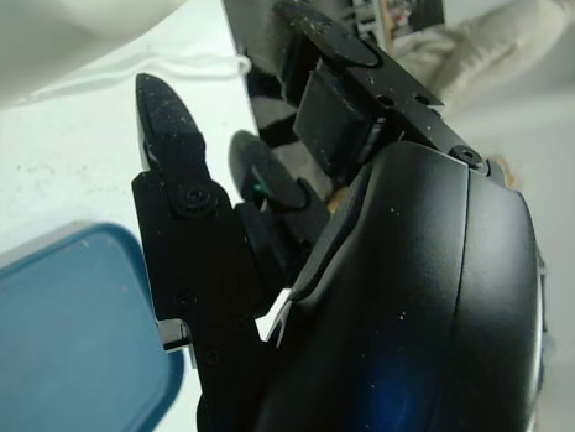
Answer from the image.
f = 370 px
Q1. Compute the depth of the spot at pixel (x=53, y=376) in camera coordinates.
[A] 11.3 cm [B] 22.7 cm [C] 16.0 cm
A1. B

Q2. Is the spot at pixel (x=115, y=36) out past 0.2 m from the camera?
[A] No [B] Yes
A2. A

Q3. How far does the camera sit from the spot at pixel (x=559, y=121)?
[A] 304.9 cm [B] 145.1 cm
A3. A

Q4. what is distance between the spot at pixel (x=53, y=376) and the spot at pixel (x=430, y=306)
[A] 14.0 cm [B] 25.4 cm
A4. B

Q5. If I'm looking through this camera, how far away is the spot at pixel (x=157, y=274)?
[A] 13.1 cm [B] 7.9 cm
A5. B

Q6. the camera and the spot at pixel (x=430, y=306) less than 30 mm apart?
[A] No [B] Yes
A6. A

